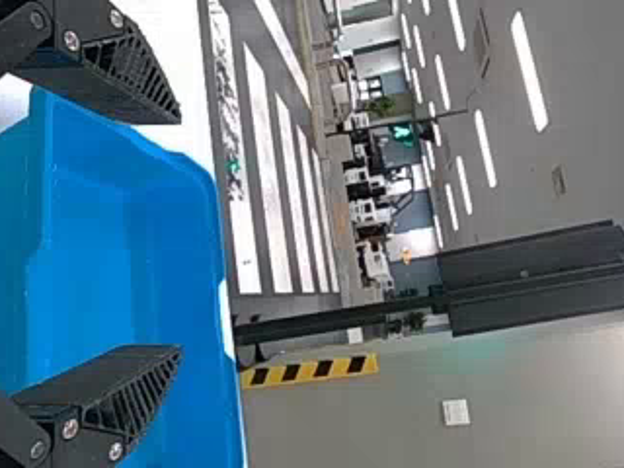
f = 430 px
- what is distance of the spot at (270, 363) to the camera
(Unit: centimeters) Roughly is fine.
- ~258 cm
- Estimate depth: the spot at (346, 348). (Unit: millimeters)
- ~2635 mm
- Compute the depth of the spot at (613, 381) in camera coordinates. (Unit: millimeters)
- ~2026 mm
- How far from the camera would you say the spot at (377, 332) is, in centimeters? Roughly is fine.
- ~825 cm
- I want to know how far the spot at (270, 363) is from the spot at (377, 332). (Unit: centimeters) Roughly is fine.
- ~598 cm
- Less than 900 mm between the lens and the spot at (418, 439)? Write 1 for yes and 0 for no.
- 0
